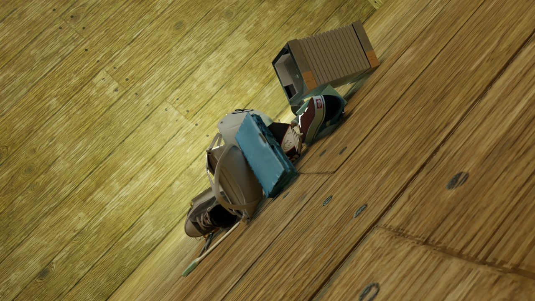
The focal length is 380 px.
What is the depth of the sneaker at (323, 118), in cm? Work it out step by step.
Edges: (299, 131), (342, 98)
True size parallel to the image plane ~ 14.2 cm
Size in pixels = sqrt((342 - 299)**2 + (131 - 98)**2) = 54 px
Depth = focal length * true size / size in pixels = 380 * 14.2 / 54 = 99.9 cm
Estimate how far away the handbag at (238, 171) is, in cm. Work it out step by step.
Edges: (211, 142), (252, 216)
True size parallel to the image plane ~ 20.2 cm
Size in pixels = sqrt((252 - 211)**2 + (216 - 142)**2) = 85 px
Depth = focal length * true size / size in pixels = 380 * 20.2 / 85 = 90.3 cm
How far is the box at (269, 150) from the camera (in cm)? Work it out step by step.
Edges: (245, 115), (284, 187)
True size parallel to the image plane ~ 19.6 cm
Size in pixels = sqrt((284 - 245)**2 + (187 - 115)**2) = 82 px
Depth = focal length * true size / size in pixels = 380 * 19.6 / 82 = 90.8 cm
